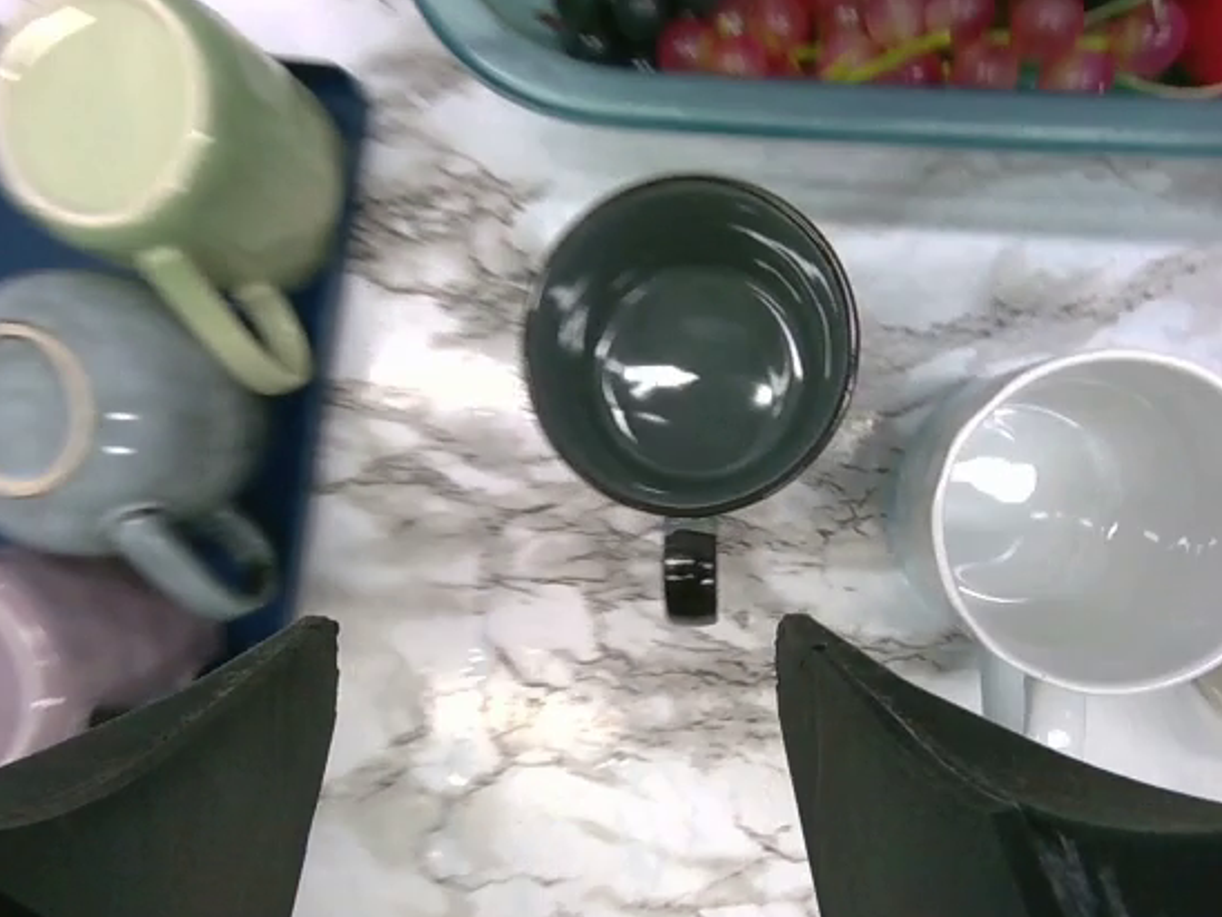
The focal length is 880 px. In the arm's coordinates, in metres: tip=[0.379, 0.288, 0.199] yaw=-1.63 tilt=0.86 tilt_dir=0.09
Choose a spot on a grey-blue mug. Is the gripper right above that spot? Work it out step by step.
Grey-blue mug: at (81, 422)
Where the gripper would land: (655, 564)
Gap right in the image ~ -0.163 m
Gap up in the image ~ 0.048 m
Image right, in the arm's axes = (cos(yaw), sin(yaw)) = (cos(-1.63), sin(-1.63)) = (-0.059, -0.998)
Image up, in the arm's axes = (-sin(yaw), cos(yaw)) = (0.998, -0.059)
Move = gap right * image right + gap up * image up = -0.163 * (-0.059, -0.998) + 0.048 * (0.998, -0.059) = (0.058, 0.160) m
Goal = tip + move = (0.379, 0.288) + (0.058, 0.160) = (0.437, 0.448) m
Distance to move = sqrt(0.058**2 + 0.160**2) = 0.170 m
Lined up (within 0.02 m)? 0.170 >= 0.02, so no
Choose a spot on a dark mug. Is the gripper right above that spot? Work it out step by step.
Dark mug: at (690, 322)
Where the gripper would land: (655, 564)
Gap right in the image ~ 0.015 m
Gap up in the image ~ 0.086 m
Image right, in the arm's axes = (cos(yaw), sin(yaw)) = (cos(-1.63), sin(-1.63)) = (-0.059, -0.998)
Image up, in the arm's axes = (-sin(yaw), cos(yaw)) = (0.998, -0.059)
Move = gap right * image right + gap up * image up = 0.015 * (-0.059, -0.998) + 0.086 * (0.998, -0.059) = (0.085, -0.020) m
Goal = tip + move = (0.379, 0.288) + (0.085, -0.020) = (0.464, 0.268) m
Distance to move = sqrt(0.085**2 + (-0.020)**2) = 0.087 m
Lined up (within 0.02 m)? 0.087 >= 0.02, so no
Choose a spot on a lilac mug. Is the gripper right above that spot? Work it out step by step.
Lilac mug: at (1, 645)
Where the gripper would land: (655, 564)
Gap right in the image ~ -0.198 m
Gap up in the image ~ -0.020 m
Image right, in the arm's axes = (cos(yaw), sin(yaw)) = (cos(-1.63), sin(-1.63)) = (-0.059, -0.998)
Image up, in the arm's axes = (-sin(yaw), cos(yaw)) = (0.998, -0.059)
Move = gap right * image right + gap up * image up = -0.198 * (-0.059, -0.998) + (-0.020) * (0.998, -0.059) = (-0.008, 0.199) m
Goal = tip + move = (0.379, 0.288) + (-0.008, 0.199) = (0.371, 0.487) m
Distance to move = sqrt((-0.008)**2 + 0.199**2) = 0.199 m
Lined up (within 0.02 m)? 0.199 >= 0.02, so no
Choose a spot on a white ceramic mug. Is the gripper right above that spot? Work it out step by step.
White ceramic mug: at (1098, 500)
Where the gripper would land: (655, 564)
Gap right in the image ~ 0.154 m
Gap up in the image ~ 0.022 m
Image right, in the arm's axes = (cos(yaw), sin(yaw)) = (cos(-1.63), sin(-1.63)) = (-0.059, -0.998)
Image up, in the arm's axes = (-sin(yaw), cos(yaw)) = (0.998, -0.059)
Move = gap right * image right + gap up * image up = 0.154 * (-0.059, -0.998) + 0.022 * (0.998, -0.059) = (0.013, -0.155) m
Goal = tip + move = (0.379, 0.288) + (0.013, -0.155) = (0.392, 0.133) m
Distance to move = sqrt(0.013**2 + (-0.155)**2) = 0.156 m
Lined up (within 0.02 m)? 0.156 >= 0.02, so no
